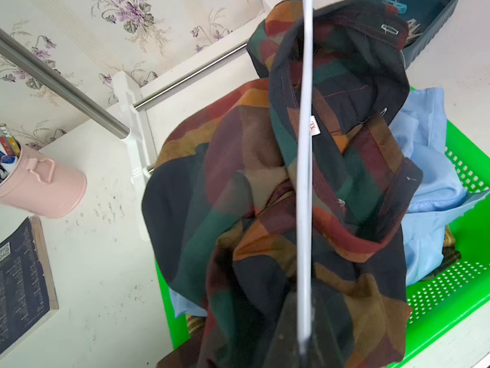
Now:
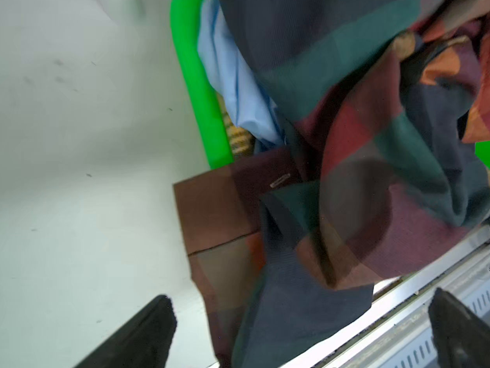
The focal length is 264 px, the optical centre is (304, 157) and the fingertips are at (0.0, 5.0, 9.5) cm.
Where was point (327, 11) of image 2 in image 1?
[183, 237]
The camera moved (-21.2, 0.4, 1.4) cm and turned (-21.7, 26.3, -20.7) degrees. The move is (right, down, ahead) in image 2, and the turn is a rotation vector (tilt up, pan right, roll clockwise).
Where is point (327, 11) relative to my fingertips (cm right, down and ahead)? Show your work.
Same point in image 1: (183, 237)
Lens distortion: small
Without the rotation = (183, 237) rotated by (21.7, -26.3, 20.7) degrees = (-29, 50)
Parallax in x = -29 - 327 = -356 px
Pixels from centre = -29 - 304 = -333 px
Depth = (focal length * move right - pixels from centre * move ahead) / parallax = (264 * (-21.2) - (-333) * 1.4) / (-356) = (-5596.8 - (-466.2)) / (-356) = -5130.6 / (-356) = 14.4 cm
Right of the camera ~ 1.2 cm
Down from the camera ~ -7.5 cm
Offset = (right, down, depth) - fingertips = (1.2, -7.5, 14.4) - (0.0, 5.0, 9.5) = (1.2, -12.5, 4.9) cm
Would closing now pinch that exact spot? no
